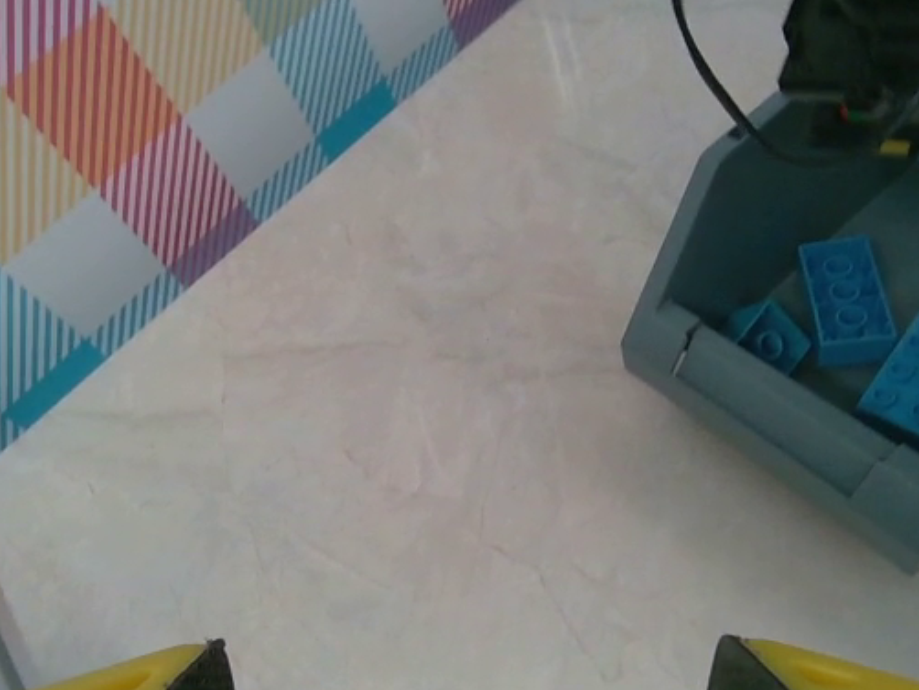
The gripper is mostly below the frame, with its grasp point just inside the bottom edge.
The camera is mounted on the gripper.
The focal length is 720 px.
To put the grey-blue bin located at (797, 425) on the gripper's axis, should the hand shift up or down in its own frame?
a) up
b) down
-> b
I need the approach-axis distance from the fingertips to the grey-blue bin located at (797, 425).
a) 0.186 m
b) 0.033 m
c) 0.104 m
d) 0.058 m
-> a
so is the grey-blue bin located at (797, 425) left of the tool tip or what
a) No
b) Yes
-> a
